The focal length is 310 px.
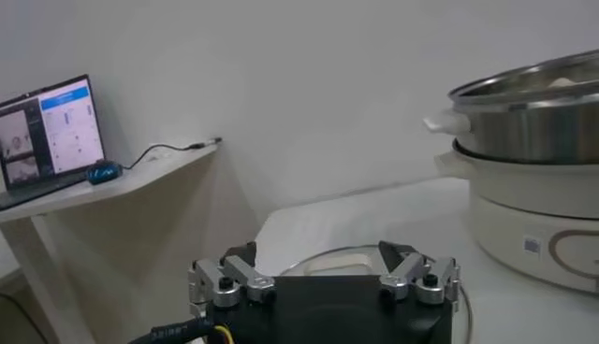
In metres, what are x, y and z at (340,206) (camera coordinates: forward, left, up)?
(0.715, -0.088, -0.073)

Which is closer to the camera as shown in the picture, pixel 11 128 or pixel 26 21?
pixel 26 21

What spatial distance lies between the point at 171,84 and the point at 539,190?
78.6cm

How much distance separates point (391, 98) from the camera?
0.703 meters

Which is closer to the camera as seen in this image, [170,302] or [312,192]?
[312,192]

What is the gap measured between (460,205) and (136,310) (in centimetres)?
103.5

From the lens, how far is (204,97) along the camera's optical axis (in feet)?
2.552

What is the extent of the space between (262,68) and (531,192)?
60.0 cm

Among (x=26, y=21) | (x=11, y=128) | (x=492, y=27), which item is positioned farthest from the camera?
(x=11, y=128)

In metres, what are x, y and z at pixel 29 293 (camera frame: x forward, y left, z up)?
(0.956, 0.857, -0.374)

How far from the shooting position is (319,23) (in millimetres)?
687

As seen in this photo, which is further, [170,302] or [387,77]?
[170,302]

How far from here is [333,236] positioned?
0.583m

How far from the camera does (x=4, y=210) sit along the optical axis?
577 millimetres

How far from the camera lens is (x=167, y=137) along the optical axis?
0.825 metres

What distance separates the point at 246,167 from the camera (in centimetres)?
80.8

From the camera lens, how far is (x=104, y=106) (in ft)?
2.741

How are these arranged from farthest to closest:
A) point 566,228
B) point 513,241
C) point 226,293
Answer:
point 513,241, point 566,228, point 226,293

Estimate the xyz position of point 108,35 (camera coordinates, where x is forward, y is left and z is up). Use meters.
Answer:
(0.780, 0.498, 0.356)

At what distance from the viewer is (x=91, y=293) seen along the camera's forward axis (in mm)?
1027

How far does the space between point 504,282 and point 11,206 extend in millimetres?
848

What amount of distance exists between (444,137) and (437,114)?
0.325m

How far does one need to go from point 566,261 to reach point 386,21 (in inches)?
21.91
